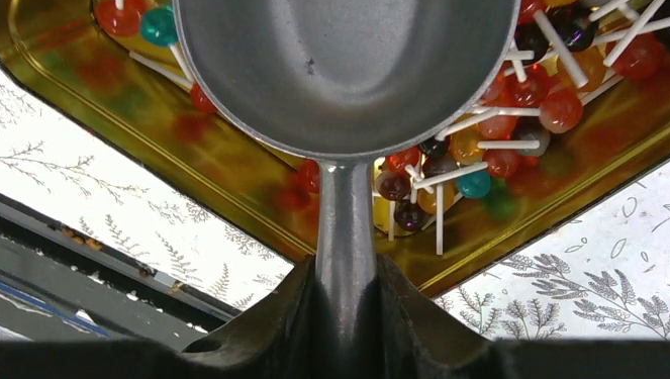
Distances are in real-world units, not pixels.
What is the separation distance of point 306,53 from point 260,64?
1.6cm

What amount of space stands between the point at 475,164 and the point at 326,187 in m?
0.082

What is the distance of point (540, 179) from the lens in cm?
16.0

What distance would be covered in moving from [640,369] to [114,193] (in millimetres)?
256

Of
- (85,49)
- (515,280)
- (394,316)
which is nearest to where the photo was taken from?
(394,316)

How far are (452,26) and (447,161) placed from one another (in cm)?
6.6

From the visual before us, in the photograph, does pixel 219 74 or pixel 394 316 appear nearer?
pixel 394 316

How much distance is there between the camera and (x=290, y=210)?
7.37 inches

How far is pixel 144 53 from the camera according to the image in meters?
0.180

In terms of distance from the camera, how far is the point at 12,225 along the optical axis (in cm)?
29.2

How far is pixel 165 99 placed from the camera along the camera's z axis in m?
0.182

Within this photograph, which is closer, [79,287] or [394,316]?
[394,316]

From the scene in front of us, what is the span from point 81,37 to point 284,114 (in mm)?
95

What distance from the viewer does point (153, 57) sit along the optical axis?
18.0cm

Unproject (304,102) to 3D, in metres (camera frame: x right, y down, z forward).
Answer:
(-0.009, -0.026, 0.133)

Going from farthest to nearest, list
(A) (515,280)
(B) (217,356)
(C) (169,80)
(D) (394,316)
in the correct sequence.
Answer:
(A) (515,280)
(C) (169,80)
(D) (394,316)
(B) (217,356)

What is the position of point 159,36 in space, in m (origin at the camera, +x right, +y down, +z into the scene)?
(-0.064, -0.055, 0.163)

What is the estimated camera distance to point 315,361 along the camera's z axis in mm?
109

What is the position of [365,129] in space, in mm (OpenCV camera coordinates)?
(8, -16, 120)

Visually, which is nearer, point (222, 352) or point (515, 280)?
point (222, 352)

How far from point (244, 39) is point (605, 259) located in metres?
0.193

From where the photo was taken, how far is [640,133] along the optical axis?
5.02 inches

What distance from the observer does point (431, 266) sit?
182 millimetres
